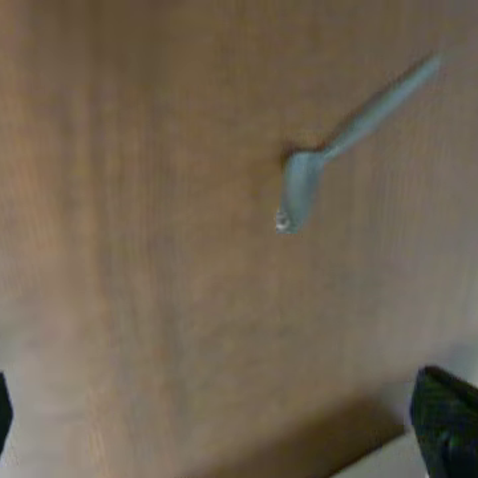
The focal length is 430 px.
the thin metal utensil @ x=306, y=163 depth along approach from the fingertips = 12.8 centimetres.
